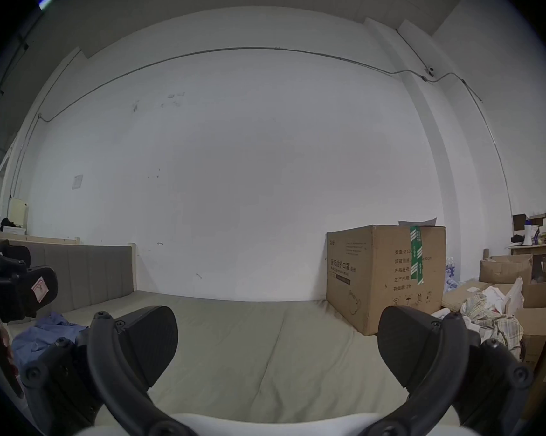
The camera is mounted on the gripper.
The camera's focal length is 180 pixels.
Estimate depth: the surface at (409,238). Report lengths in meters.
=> It's about 0.671 m away.
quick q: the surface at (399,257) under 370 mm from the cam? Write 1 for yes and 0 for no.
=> 0
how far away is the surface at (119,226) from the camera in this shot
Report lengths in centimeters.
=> 119.6 cm from the camera.
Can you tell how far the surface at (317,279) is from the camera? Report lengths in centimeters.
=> It's about 123.7 cm away.
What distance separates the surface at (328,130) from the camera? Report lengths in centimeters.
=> Estimated at 141.9 cm.
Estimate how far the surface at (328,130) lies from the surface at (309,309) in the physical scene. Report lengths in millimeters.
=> Roughly 1420 mm in a straight line.
